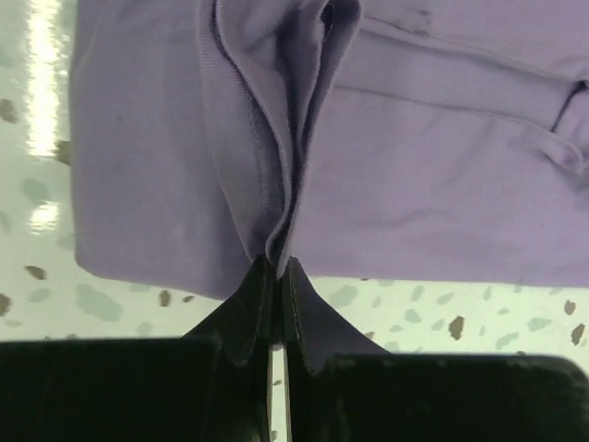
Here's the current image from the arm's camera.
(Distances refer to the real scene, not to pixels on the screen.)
What's the distance between point (x=410, y=99) and point (x=124, y=113)? 0.139 meters
Say whether point (x=254, y=276) sits closer to the lens than point (x=124, y=113) does. Yes
Depth of point (x=478, y=383) from the viewer? 0.033 meters
Depth to point (x=393, y=304), please. 0.272 meters
How far is point (x=18, y=303) from where the picture was taken? 0.213 meters
Point (x=393, y=304) is how far from point (x=254, y=276)? 0.168 meters
